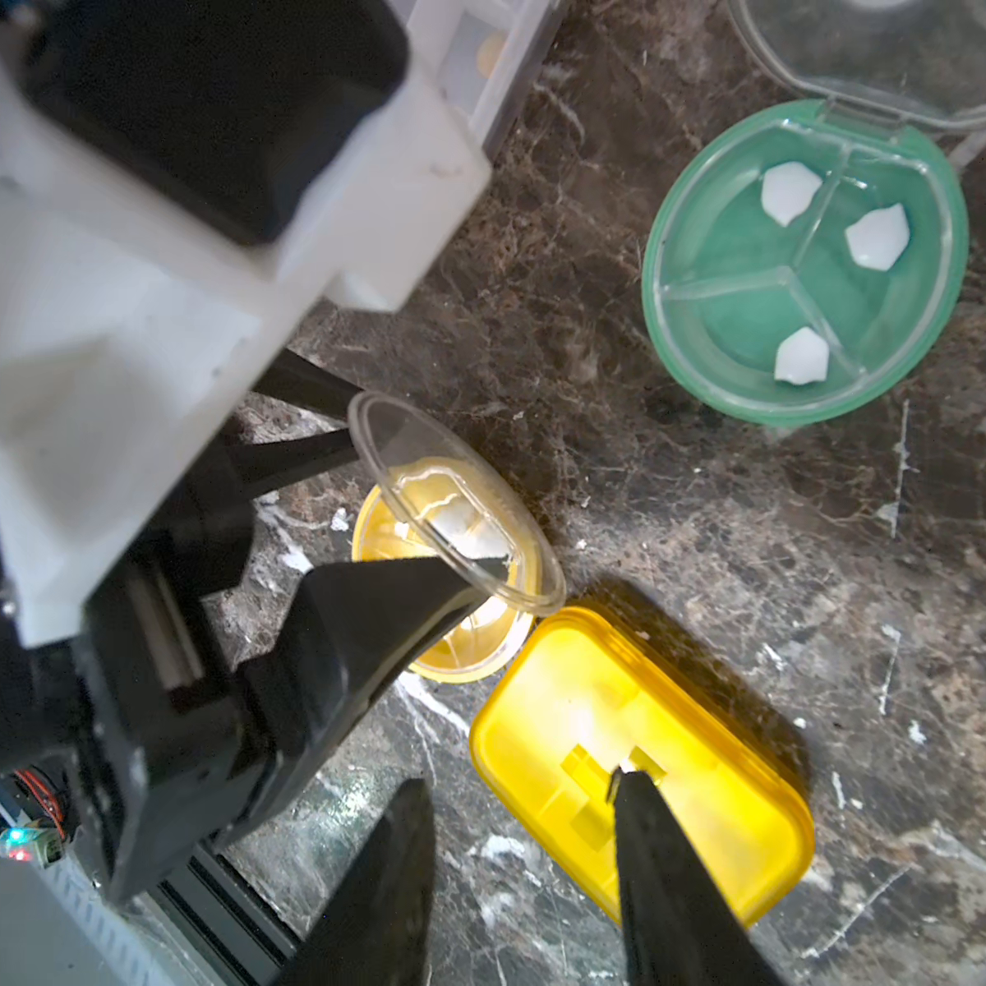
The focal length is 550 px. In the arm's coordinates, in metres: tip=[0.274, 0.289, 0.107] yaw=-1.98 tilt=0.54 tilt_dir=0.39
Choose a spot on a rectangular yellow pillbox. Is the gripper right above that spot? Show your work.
Rectangular yellow pillbox: at (702, 725)
Going straight down, the gripper lands at: (635, 638)
Gap right in the image ≈ 0.021 m
Gap up in the image ≈ -0.020 m
Image right, in the arm's axes = (cos(yaw), sin(yaw)) = (cos(-1.98), sin(-1.98)) = (-0.398, -0.917)
Image up, in the arm's axes = (-sin(yaw), cos(yaw)) = (0.917, -0.398)
Move = gap right × image right + gap up × image up = 0.021 × (-0.398, -0.917) + (-0.020) × (0.917, -0.398) = (-0.027, -0.011) m
New position = tip + move = (0.274, 0.289) + (-0.027, -0.011) = (0.247, 0.278) m
Length of the move = √((-0.027)² + (-0.011)²) = 0.029 m
Lined up (within 0.02 m)? 0.029 ≥ 0.02, so no
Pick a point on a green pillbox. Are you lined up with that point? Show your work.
Green pillbox: at (804, 265)
Going straight down, the gripper lands at: (635, 638)
Gap right in the image ≈ 0.043 m
Gap up in the image ≈ 0.102 m
Image right, in the arm's axes = (cos(yaw), sin(yaw)) = (cos(-1.98), sin(-1.98)) = (-0.398, -0.917)
Image up, in the arm's axes = (-sin(yaw), cos(yaw)) = (0.917, -0.398)
Move = gap right × image right + gap up × image up = 0.043 × (-0.398, -0.917) + 0.102 × (0.917, -0.398) = (0.076, -0.080) m
New position = tip + move = (0.274, 0.289) + (0.076, -0.080) = (0.350, 0.209) m
Length of the move = √(0.076² + (-0.080)²) = 0.110 m
Lined up (within 0.02 m)? 0.110 ≥ 0.02, so no
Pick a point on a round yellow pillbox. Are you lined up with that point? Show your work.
Round yellow pillbox: at (463, 658)
Going straight down, the gripper lands at: (635, 638)
Gap right in the image ≈ -0.061 m
Gap up in the image ≈ -0.015 m
Image right, in the arm's axes = (cos(yaw), sin(yaw)) = (cos(-1.98), sin(-1.98)) = (-0.398, -0.917)
Image up, in the arm's axes = (-sin(yaw), cos(yaw)) = (0.917, -0.398)
Move = gap right × image right + gap up × image up = -0.061 × (-0.398, -0.917) + (-0.015) × (0.917, -0.398) = (0.011, 0.062) m
New position = tip + move = (0.274, 0.289) + (0.011, 0.062) = (0.285, 0.351) m
Length of the move = √(0.011² + 0.062²) = 0.063 m
Lined up (within 0.02 m)? 0.063 ≥ 0.02, so no
